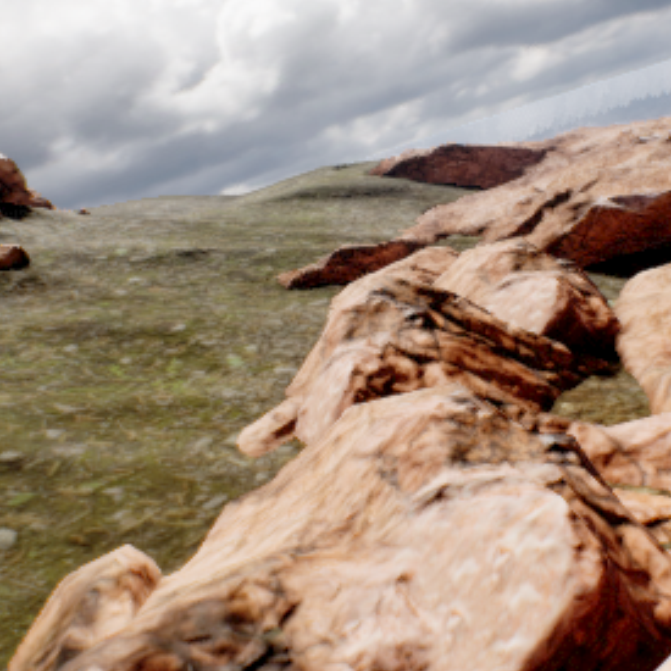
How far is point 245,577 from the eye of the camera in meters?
24.4

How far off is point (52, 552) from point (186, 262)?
46.3m

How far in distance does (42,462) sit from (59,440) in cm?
218

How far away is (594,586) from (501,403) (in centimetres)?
1954

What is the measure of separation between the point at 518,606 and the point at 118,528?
18024 millimetres

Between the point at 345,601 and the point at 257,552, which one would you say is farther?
the point at 257,552

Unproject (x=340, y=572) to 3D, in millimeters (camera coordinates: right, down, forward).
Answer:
(297, 6919, 24345)

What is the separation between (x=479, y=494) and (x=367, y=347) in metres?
17.2

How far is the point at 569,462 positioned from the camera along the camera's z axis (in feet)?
84.8

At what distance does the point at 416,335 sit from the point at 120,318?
28092 millimetres

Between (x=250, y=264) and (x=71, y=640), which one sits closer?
(x=71, y=640)

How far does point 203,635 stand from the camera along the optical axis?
22562 mm

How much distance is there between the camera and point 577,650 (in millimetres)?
18864

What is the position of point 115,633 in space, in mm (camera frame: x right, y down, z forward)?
(-5822, 7952, 23052)

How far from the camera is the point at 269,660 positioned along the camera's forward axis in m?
21.7

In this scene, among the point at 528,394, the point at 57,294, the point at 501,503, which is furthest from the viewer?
the point at 57,294

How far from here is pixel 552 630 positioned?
19.0 meters

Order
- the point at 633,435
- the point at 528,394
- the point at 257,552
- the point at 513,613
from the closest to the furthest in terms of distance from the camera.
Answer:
the point at 513,613 → the point at 257,552 → the point at 633,435 → the point at 528,394

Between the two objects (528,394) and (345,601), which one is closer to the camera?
(345,601)

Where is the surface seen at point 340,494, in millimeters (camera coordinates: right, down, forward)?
(327, 5300, 27727)

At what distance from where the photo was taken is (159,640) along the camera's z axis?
22.1 metres

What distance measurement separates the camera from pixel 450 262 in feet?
220

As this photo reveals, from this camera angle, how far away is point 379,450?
2790 centimetres
